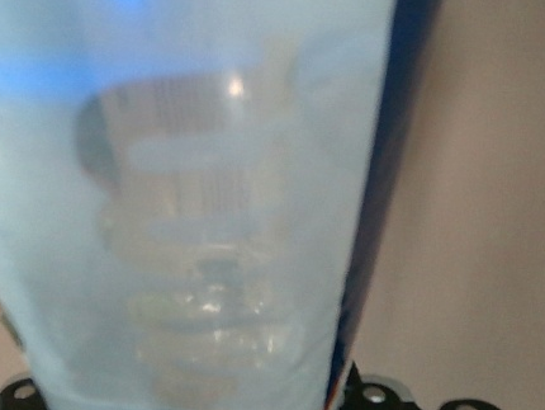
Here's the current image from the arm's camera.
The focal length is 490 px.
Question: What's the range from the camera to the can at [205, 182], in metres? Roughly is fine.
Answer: I'd estimate 0.19 m.

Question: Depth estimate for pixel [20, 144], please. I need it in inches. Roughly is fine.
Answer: Roughly 7 in from the viewpoint.

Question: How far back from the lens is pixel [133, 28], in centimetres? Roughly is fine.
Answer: 19 cm or so.

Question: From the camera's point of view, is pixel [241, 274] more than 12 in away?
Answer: no

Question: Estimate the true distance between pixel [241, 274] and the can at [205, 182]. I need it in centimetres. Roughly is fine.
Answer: About 5 cm.

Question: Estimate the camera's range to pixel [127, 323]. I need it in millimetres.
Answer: Estimated at 131 mm.

